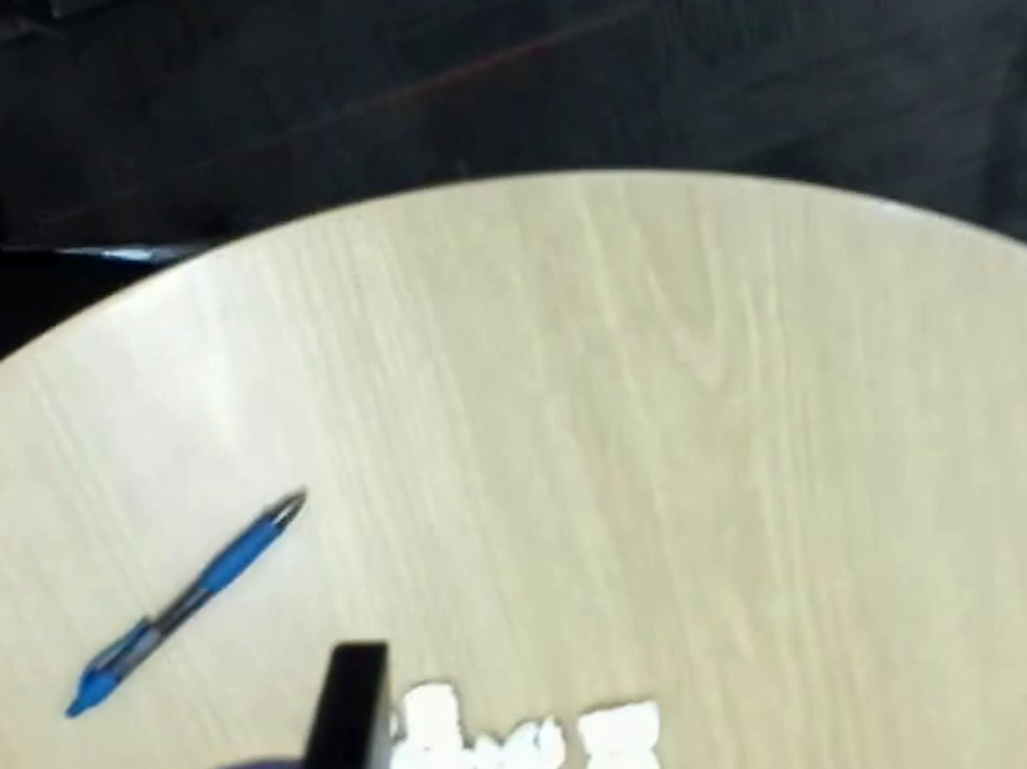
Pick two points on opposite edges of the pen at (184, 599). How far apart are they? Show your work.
Actual size ≈ 14.6 cm
Edges: (67, 708), (301, 492)
Size in pixels = √((301 - 67)² + (708 - 492)²) = 318 px
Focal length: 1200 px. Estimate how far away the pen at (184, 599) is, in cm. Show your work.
Depth = focal length · actual size / size in pixels = 1200 · 14.6 / 318 = 55.1 cm
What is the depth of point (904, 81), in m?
1.313
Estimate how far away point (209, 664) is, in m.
0.543
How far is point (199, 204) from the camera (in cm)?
129.3
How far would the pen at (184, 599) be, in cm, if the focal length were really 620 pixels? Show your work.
Depth = focal length · actual size / size in pixels = 620 · 14.6 / 318 = 28.5 cm
